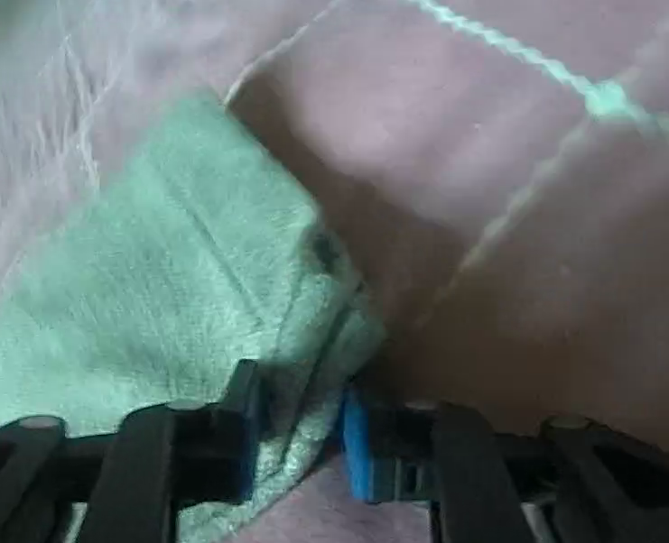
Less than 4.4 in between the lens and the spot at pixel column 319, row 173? no
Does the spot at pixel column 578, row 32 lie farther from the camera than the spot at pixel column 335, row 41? no
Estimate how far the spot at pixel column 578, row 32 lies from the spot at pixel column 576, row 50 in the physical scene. 0.3 in
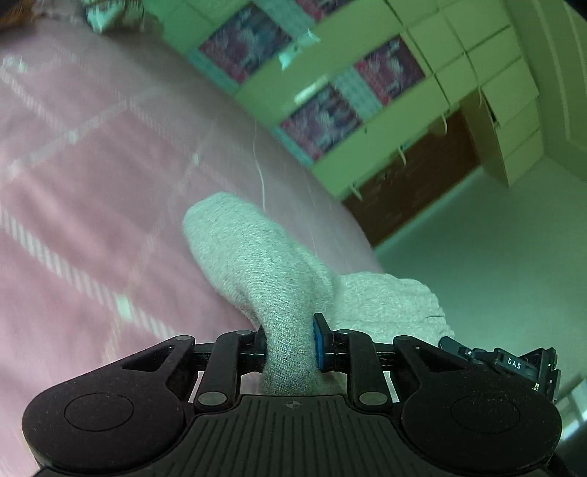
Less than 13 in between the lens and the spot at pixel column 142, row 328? yes
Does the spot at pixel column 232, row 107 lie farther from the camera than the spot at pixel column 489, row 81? no
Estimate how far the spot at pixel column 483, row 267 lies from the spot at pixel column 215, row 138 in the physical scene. 99.5 in
